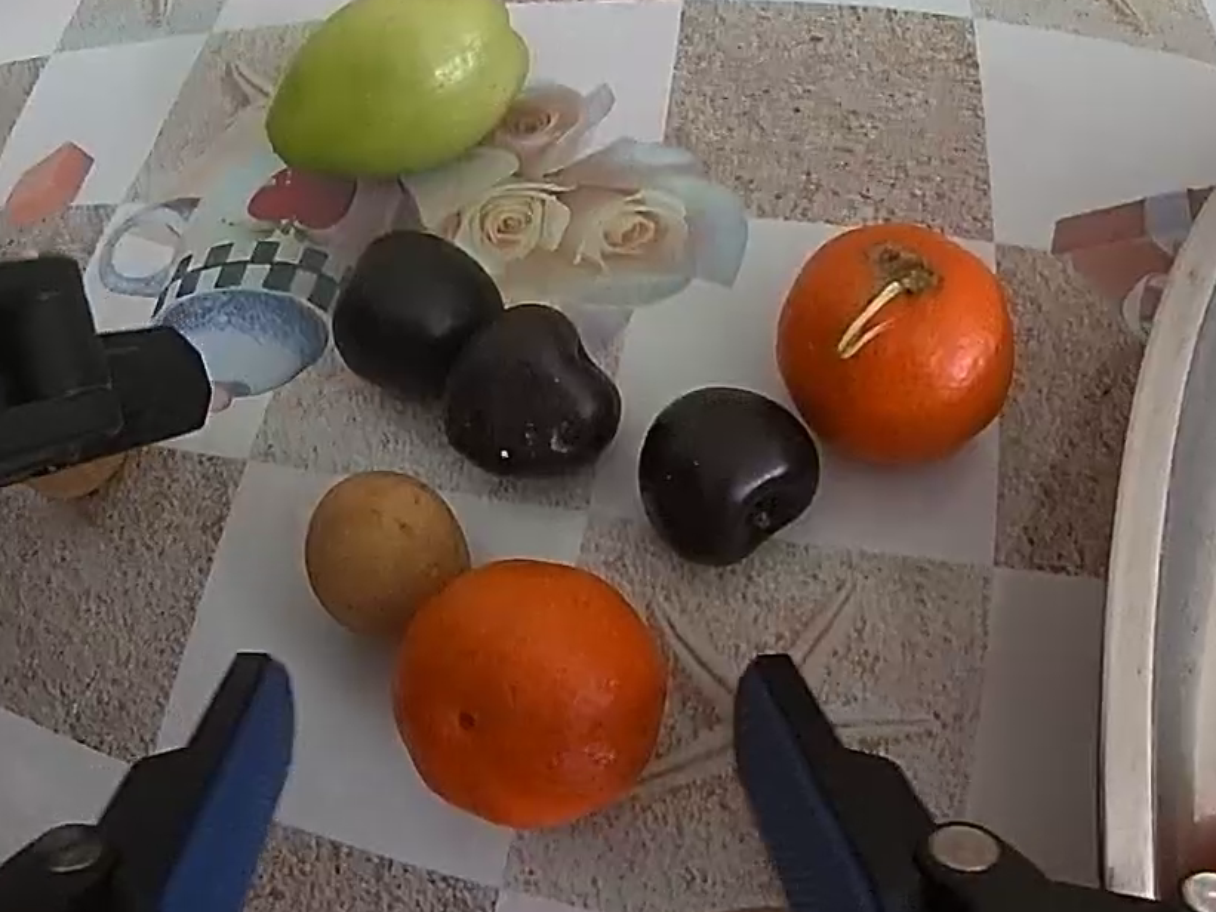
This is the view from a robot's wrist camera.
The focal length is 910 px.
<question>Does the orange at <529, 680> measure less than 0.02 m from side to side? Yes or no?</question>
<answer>no</answer>
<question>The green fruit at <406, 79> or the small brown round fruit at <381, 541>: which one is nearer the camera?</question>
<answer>small brown round fruit</answer>
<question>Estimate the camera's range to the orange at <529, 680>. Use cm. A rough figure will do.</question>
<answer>11</answer>
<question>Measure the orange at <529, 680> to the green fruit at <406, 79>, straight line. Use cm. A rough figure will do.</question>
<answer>11</answer>
